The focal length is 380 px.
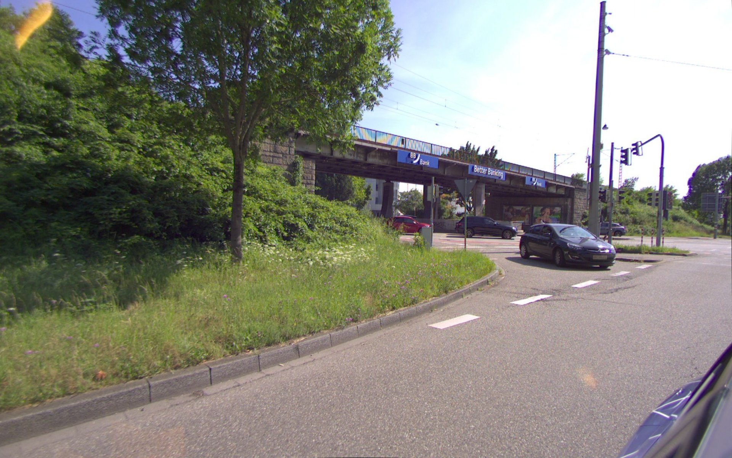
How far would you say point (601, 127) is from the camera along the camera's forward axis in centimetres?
2048

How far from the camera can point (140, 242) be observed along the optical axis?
26.0ft

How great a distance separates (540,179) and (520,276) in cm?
3835

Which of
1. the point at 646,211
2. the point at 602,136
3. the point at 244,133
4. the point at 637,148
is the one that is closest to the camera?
the point at 244,133

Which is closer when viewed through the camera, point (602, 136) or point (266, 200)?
point (266, 200)

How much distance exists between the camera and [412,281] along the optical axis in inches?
275

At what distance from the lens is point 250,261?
26.6 feet

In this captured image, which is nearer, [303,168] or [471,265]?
[471,265]

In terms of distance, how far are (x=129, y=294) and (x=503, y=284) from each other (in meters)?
8.05

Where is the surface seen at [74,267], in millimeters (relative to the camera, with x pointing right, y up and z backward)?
(-5191, -751, -6863)

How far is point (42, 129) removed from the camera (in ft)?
32.9

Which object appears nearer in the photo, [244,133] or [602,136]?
[244,133]

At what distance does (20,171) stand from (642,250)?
24.8 metres

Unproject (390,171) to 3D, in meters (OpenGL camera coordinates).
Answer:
(2.71, 4.72, -35.31)

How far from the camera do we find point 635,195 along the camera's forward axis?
63.7m

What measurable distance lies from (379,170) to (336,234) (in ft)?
75.1

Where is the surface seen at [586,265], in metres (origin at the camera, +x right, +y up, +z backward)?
(8.05, -1.39, -13.49)

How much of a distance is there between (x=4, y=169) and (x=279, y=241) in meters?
6.22

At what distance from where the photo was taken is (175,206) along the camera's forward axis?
365 inches

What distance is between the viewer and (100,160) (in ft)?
33.8

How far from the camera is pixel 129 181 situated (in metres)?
9.57

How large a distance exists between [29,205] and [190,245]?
338 cm

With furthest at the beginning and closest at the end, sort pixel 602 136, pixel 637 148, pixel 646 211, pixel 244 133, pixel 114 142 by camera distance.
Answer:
pixel 646 211, pixel 637 148, pixel 602 136, pixel 114 142, pixel 244 133
